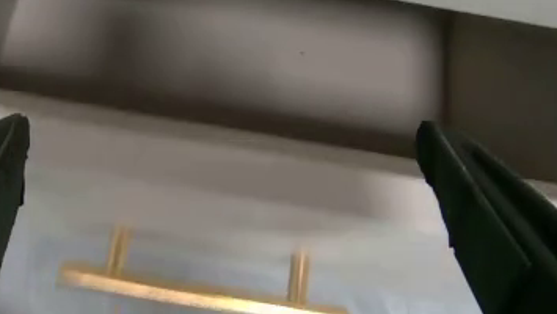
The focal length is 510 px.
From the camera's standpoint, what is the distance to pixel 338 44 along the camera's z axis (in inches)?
15.35

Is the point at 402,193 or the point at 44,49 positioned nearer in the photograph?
the point at 402,193

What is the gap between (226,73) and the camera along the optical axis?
368mm

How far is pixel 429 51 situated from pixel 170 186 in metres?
0.287

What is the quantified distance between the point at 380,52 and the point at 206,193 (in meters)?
0.255

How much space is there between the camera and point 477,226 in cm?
10.9

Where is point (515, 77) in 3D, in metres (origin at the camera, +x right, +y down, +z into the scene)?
(0.130, -0.045, 0.311)

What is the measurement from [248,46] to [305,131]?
0.246 ft

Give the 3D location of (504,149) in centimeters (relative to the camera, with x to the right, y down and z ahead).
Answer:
(12.3, -0.4, 31.1)

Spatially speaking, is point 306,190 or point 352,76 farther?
point 352,76

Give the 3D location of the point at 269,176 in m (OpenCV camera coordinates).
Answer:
(-0.004, 0.007, 0.182)

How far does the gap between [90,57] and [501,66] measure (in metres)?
0.265

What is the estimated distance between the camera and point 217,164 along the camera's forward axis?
17.9 cm

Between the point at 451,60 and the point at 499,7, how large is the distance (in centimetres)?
18.6

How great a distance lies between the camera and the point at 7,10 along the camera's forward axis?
332 mm

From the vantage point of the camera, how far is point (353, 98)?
0.381 meters

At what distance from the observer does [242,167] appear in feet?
0.592

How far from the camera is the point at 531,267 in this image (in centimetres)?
9.5

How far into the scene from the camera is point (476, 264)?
110 mm

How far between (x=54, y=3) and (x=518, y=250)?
0.352 meters

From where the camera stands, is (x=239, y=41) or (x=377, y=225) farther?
(x=239, y=41)
